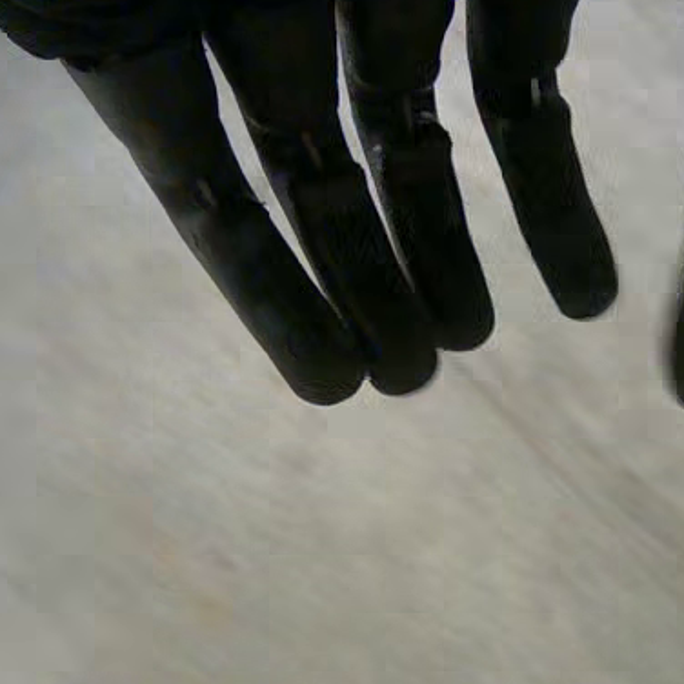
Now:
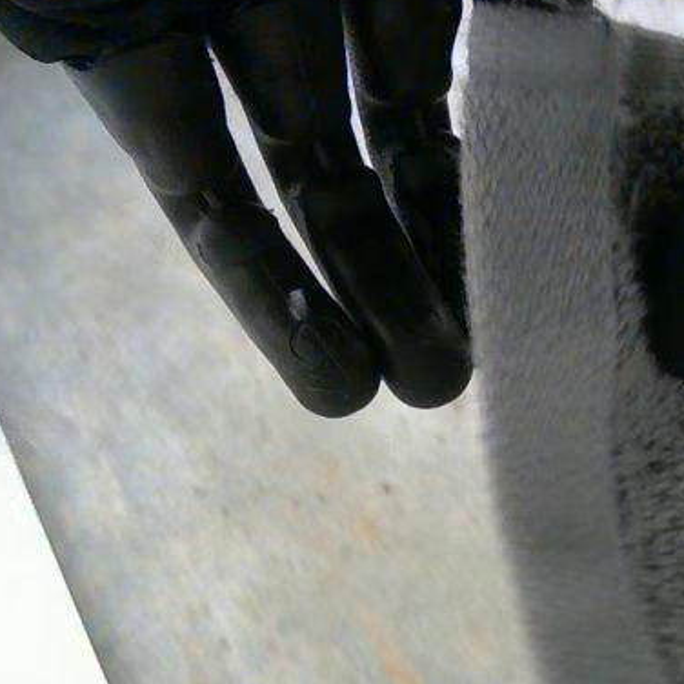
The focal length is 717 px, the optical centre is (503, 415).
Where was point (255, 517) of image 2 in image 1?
[66, 598]
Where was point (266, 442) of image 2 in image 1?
[80, 512]
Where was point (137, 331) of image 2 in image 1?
out of view
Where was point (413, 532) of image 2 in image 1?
[243, 602]
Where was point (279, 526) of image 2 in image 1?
[93, 606]
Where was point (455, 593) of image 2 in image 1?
[289, 668]
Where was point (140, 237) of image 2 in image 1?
out of view
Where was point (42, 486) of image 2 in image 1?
out of view
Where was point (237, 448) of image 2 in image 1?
[47, 520]
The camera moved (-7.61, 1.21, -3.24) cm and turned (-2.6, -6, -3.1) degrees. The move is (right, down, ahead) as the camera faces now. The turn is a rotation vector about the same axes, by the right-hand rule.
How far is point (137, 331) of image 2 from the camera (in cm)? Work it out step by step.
Match in image 1: out of view, so can't triangulate
Depth by eye ≈ 76.5 cm
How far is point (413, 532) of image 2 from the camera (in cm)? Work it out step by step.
Match in image 1: (243, 602)
Lens distortion: small
Corrected for the turn = (243, 602) rotated by (2.6, 6, 3.1) degrees = (319, 551)
Disparity in x = 319 − 413 = -94 px
Pixels from centre = 319 − 503 = -184 px
Depth = (focal length × move right − pixels from centre × move ahead) / disparity = (717 × (-7.61) − (-184) × (-3.24)) / (-94) = (-5456.37 − 596.16) / (-94) = -6052.53 / (-94) = 64.4 cm
